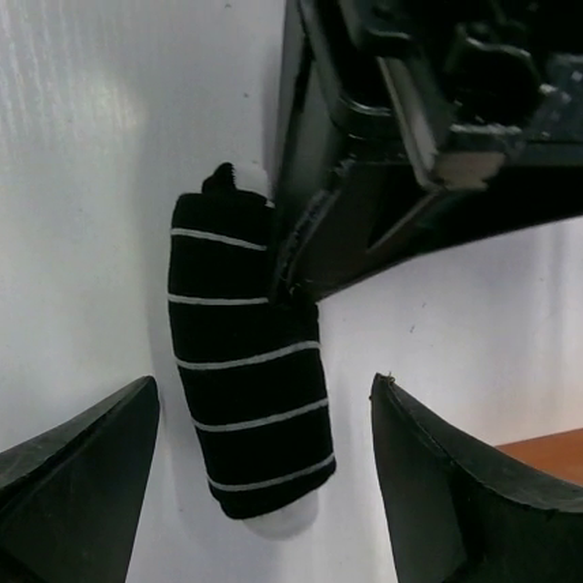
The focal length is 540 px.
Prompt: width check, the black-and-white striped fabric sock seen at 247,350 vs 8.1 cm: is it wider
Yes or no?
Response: No

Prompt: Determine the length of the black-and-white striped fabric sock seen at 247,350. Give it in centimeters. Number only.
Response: 10.0

